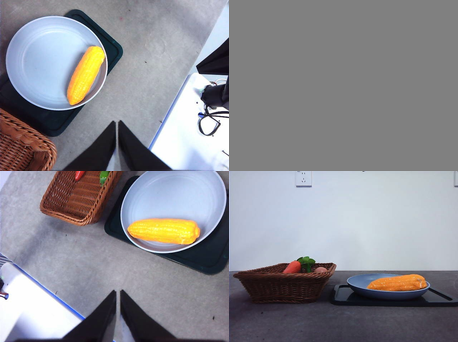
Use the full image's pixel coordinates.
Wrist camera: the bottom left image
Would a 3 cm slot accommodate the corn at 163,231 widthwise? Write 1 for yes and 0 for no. 0
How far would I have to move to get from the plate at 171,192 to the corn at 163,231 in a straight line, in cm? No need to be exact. 11 cm.
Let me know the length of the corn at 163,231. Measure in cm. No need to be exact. 13 cm.
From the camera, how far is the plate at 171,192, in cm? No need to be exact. 34 cm.
